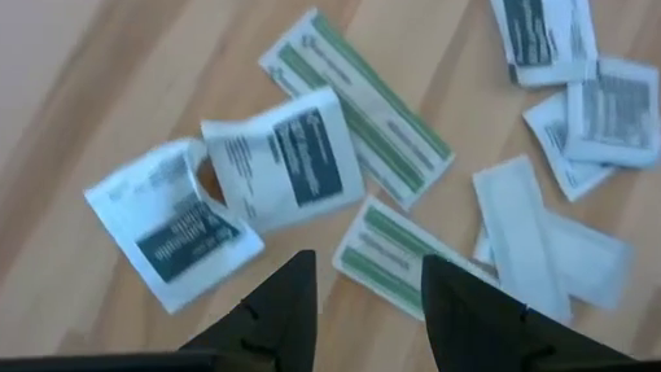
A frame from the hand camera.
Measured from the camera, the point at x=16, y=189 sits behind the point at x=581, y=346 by 3.6 inches.
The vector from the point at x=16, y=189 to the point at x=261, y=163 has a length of 3.5 inches.
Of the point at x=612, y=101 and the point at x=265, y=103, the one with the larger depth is the point at x=612, y=101.
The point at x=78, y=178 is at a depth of 6.2 inches.
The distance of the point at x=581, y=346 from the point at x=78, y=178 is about 6.5 inches.
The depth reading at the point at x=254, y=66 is 6.7 inches.
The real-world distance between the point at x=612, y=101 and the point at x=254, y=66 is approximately 6.8 inches.
